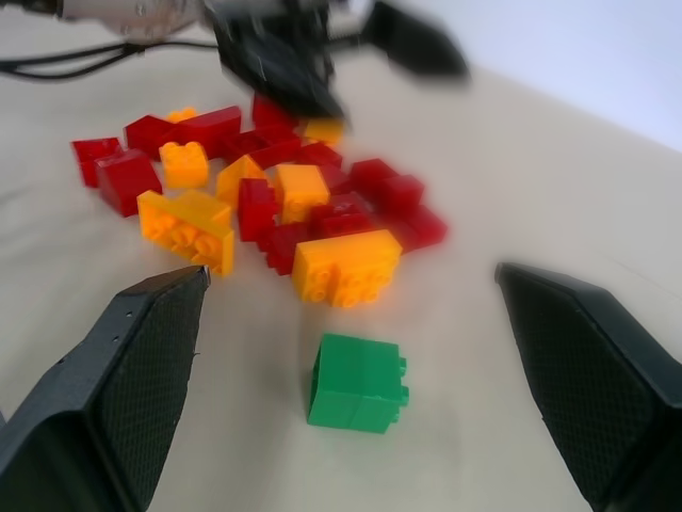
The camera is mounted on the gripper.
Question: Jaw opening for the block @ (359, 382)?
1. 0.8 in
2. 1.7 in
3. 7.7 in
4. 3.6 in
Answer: 2

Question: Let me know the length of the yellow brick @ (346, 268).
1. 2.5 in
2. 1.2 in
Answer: 1

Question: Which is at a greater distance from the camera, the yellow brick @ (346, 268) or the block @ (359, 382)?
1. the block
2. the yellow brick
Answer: 2

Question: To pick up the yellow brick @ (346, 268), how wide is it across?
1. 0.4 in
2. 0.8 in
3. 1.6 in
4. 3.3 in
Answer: 3

